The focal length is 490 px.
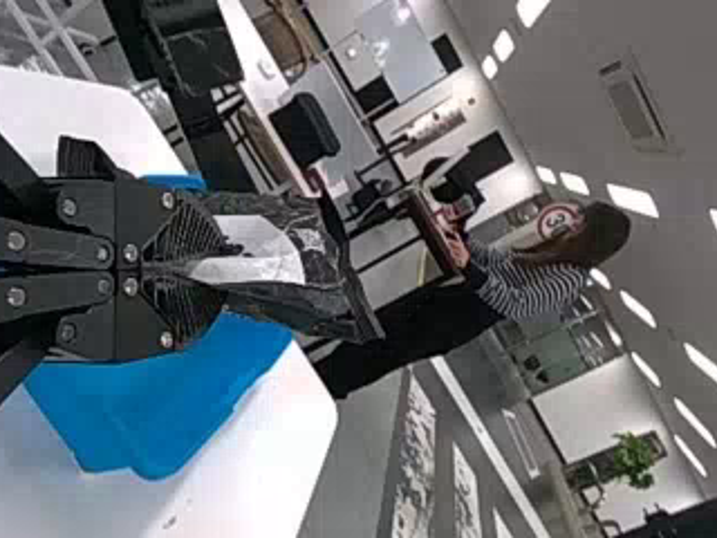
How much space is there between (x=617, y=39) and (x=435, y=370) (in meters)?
3.294

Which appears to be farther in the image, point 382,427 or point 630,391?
point 630,391

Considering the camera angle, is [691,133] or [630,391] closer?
[691,133]

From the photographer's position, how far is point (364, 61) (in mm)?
7156

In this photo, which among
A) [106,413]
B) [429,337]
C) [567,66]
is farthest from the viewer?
[567,66]

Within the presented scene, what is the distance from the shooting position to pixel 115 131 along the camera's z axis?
631mm

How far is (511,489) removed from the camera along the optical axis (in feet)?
16.733

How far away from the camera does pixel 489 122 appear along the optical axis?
6.963 metres

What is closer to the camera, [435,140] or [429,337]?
[429,337]

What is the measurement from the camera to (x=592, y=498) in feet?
25.227

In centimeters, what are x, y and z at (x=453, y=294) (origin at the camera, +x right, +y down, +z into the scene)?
(38.4, 10.4, 194.7)

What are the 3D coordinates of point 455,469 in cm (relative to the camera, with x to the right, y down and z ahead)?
(78.0, 160.3, 385.0)

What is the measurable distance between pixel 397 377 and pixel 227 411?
3432 mm

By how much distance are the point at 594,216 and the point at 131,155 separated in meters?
1.755

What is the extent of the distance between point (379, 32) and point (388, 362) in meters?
6.046

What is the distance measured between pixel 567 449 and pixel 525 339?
74.40 inches

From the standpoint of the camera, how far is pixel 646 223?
15.324ft

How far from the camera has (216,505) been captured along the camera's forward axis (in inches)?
18.58

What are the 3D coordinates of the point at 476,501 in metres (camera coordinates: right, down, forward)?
(0.953, 1.879, 3.889)

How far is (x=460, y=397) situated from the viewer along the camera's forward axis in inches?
204.71

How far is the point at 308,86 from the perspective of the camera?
159.3 centimetres

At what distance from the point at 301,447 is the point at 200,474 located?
0.199 metres

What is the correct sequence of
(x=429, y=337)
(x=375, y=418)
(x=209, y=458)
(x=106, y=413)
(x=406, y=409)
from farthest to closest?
(x=406, y=409) > (x=375, y=418) > (x=429, y=337) > (x=209, y=458) > (x=106, y=413)
